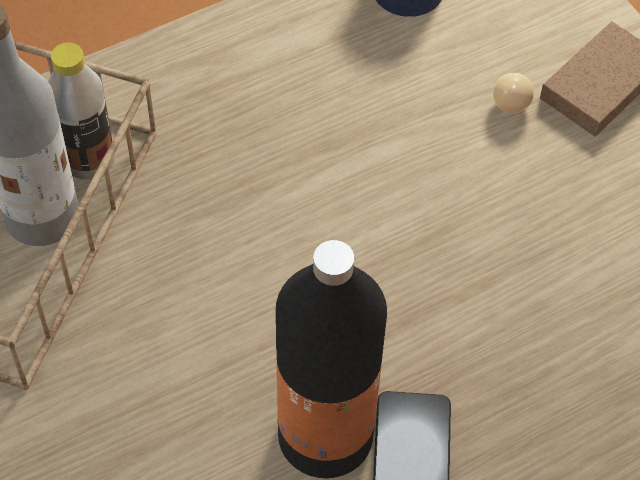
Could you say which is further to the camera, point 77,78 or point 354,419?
point 77,78

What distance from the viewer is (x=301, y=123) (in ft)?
4.990

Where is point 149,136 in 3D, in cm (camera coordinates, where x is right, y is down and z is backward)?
(-17.7, -10.8, -149.8)

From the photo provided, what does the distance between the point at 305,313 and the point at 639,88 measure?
0.600 m

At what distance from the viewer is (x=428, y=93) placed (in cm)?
154.5

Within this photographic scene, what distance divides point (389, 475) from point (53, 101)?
0.453 m

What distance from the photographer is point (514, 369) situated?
136.9 cm

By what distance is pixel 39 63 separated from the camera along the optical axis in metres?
2.490

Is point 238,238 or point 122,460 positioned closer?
point 122,460

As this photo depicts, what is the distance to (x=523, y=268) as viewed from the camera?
1.430m

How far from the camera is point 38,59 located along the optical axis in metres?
2.495

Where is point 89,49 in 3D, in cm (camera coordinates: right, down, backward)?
(-40.1, -33.2, -250.9)

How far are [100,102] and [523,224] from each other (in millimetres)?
439

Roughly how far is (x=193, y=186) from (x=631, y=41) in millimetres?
499

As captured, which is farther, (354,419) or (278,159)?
(278,159)

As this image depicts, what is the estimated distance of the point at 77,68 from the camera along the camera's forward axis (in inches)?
53.24

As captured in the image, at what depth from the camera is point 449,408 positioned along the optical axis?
1.338 meters

